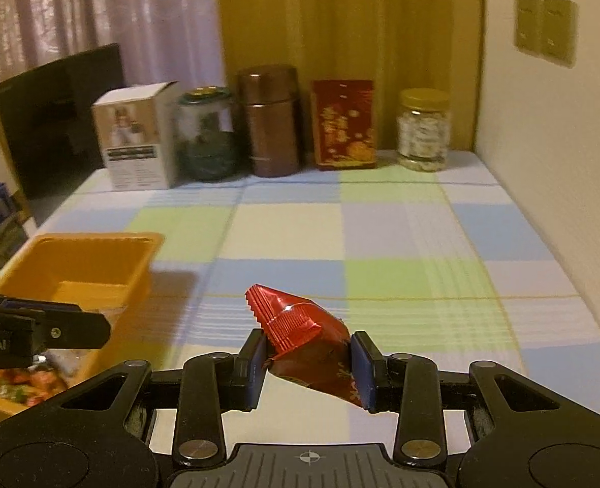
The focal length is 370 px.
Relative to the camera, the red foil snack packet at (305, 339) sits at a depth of 125 millimetres.
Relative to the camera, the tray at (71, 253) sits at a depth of 448 millimetres.
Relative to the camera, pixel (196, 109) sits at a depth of 624 millimetres.
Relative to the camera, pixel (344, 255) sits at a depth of 480 millimetres.
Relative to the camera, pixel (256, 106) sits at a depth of 622 millimetres.
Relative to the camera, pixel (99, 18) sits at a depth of 1294 millimetres.
